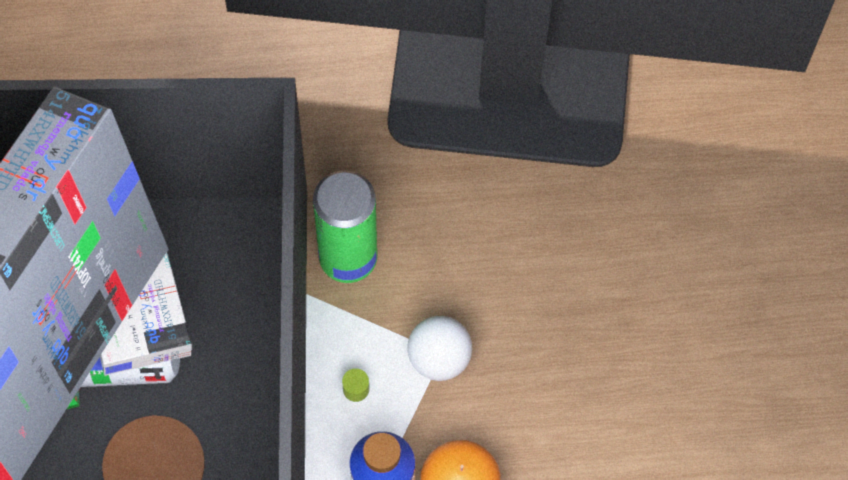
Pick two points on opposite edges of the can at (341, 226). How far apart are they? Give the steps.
Real size ≈ 5.1 cm
Opposite edges: (316, 227), (376, 225)
Size in pixels = √((376 - 316)² + (227 - 225)²) = 60 px
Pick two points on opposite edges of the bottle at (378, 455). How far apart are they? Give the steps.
Real size ≈ 5.2 cm
Opposite edges: (350, 455), (413, 455)
Size in pixels = 413 - 350 = 63 px
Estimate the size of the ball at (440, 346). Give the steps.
Real size ≈ 5.5 cm
Opposite edges: (440, 316), (440, 380)
Size in pixels = 380 - 316 = 64 px
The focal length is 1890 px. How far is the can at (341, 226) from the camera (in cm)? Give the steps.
Depth = focal length · real size / size in pixels = 1890 · 5.1 / 60 = 160.7 cm
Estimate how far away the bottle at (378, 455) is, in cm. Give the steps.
Depth = focal length · real size / size in pixels = 1890 · 5.2 / 63 = 156.0 cm
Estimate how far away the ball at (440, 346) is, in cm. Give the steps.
Depth = focal length · real size / size in pixels = 1890 · 5.5 / 64 = 162.4 cm
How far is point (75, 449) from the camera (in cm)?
164.0
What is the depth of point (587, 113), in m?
1.767
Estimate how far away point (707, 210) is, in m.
1.740
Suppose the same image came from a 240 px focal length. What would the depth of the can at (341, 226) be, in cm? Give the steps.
Depth = focal length · real size / size in pixels = 240 · 5.1 / 60 = 20.4 cm
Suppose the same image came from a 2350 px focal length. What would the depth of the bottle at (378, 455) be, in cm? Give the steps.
Depth = focal length · real size / size in pixels = 2350 · 5.2 / 63 = 194.0 cm
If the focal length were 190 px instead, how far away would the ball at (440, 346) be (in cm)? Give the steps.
Depth = focal length · real size / size in pixels = 190 · 5.5 / 64 = 16.3 cm
